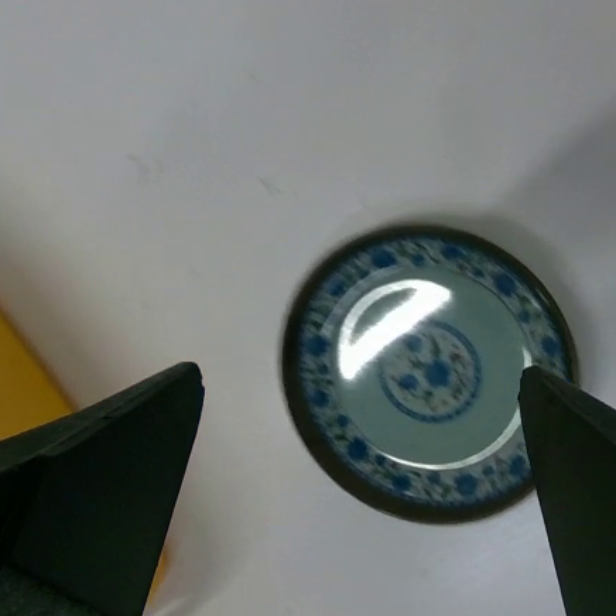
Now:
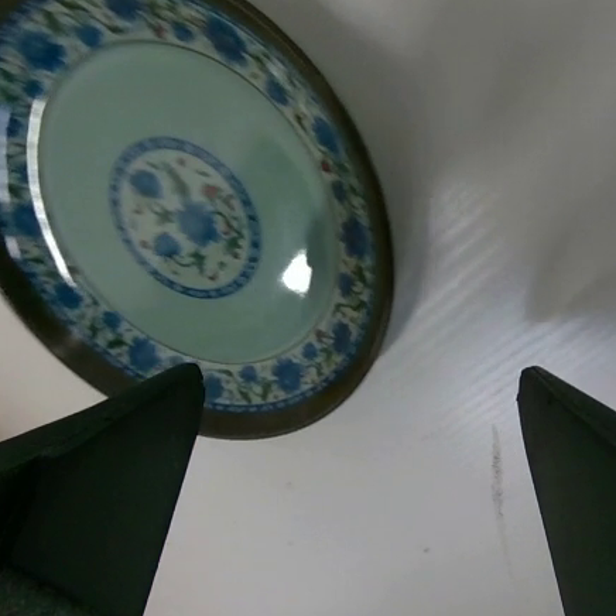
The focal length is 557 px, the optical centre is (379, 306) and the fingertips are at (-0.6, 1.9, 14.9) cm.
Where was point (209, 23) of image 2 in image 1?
[500, 275]
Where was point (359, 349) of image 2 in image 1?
[530, 474]
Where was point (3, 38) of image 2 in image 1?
[368, 250]
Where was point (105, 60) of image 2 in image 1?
[421, 273]
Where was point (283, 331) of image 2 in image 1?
[471, 452]
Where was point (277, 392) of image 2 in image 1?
[455, 494]
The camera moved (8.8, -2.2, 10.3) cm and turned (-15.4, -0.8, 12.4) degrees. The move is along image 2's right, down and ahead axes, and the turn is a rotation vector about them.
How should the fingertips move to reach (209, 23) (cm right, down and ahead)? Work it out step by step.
In image 1: (500, 275)
Lens distortion: small
Without the rotation = (500, 275) rotated by (15.4, 0.8, -12.4) degrees = (489, 91)
Disparity in x = 489 - 209 = 280 px
Pixels from centre = 489 - 379 = 110 px
Depth = (focal length · move right - pixels from centre · move ahead) / disparity = (557 · 8.8 - 110 · 10.3) / 280 = (4901.6 - 1133) / 280 = 3768.6 / 280 = 13.5 cm
Right of the camera ≈ -4.2 cm
Down from the camera ≈ -7.0 cm
From the fingertips = (right, down, depth) - fingertips = (-4.2, -7.0, 13.5) - (-0.6, 1.9, 14.9) = (-3.6, -8.9, -1.4) cm
Between the fingers? no
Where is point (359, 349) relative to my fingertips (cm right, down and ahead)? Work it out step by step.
In image 1: (530, 474)
Lens distortion: small
Without the rotation = (530, 474) rotated by (15.4, 0.8, -12.4) degrees = (549, 285)
Disparity in x = 549 - 359 = 190 px
Pixels from centre = 549 - 379 = 170 px
Depth = (focal length · move right - pixels from centre · move ahead) / disparity = (557 · 8.8 - 170 · 10.3) / 190 = (4901.6 - 1751) / 190 = 3150.6 / 190 = 16.6 cm
Right of the camera = (x - centre x) · depth / focal length = (359 - 379) · 16.6 / 557 = -0.6 cm
Down from the camera = (y - centre y) · depth / focal length = (349 - 306) · 16.6 / 557 = 1.3 cm
From the fingertips = (right, down, depth) - fingertips = (-0.6, 1.3, 16.6) - (-0.6, 1.9, 14.9) = (0.0, -0.6, 1.7) cm
Between the fingers? no
